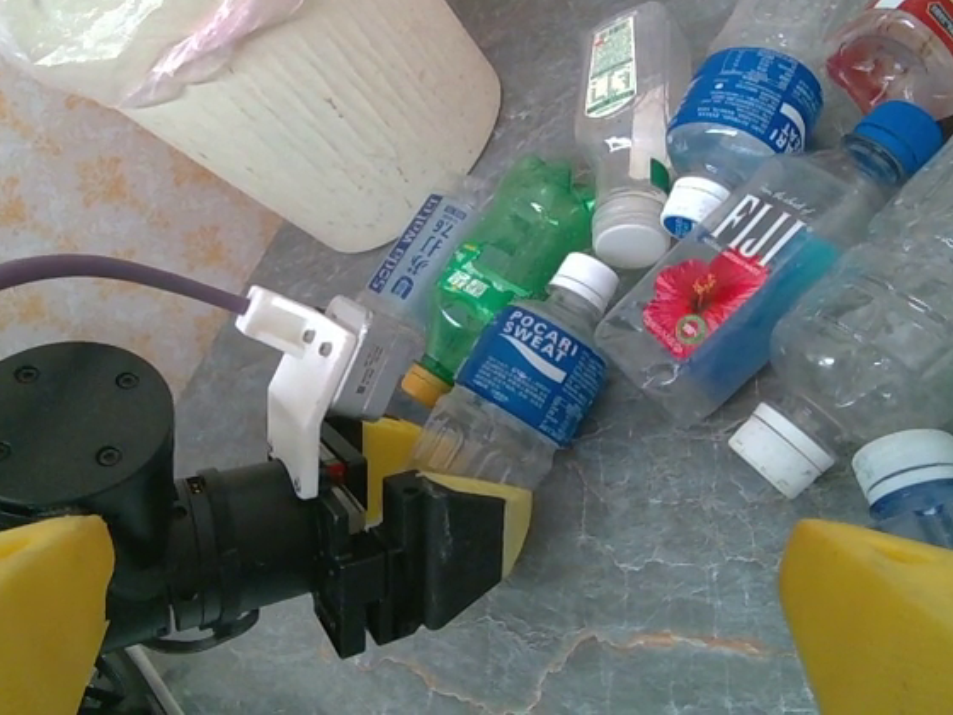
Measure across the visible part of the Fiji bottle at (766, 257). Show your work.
Physical size ≈ 16.1 cm
Opposite edges: (638, 386), (916, 108)
Size in pixels = √((916 − 638)² + (386 − 108)²) = 393 px
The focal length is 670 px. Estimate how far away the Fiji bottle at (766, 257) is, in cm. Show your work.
Depth = focal length × physical size / size in pixels = 670 × 16.1 / 393 = 27.4 cm
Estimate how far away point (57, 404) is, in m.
0.189
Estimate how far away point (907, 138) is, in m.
0.268
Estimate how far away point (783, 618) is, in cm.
24.4
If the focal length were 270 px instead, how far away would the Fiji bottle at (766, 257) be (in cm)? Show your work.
Depth = focal length × physical size / size in pixels = 270 × 16.1 / 393 = 11.1 cm
